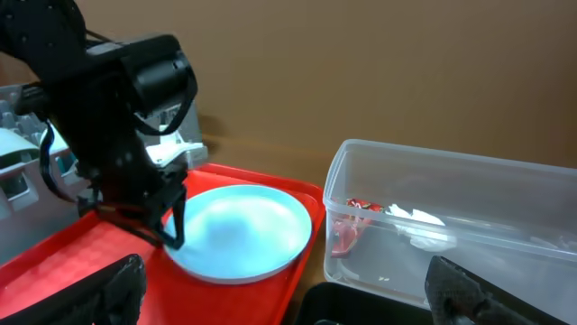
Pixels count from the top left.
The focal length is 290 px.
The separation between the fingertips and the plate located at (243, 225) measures 313 mm.
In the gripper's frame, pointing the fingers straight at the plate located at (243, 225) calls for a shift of 59 mm to the left and 173 mm down.
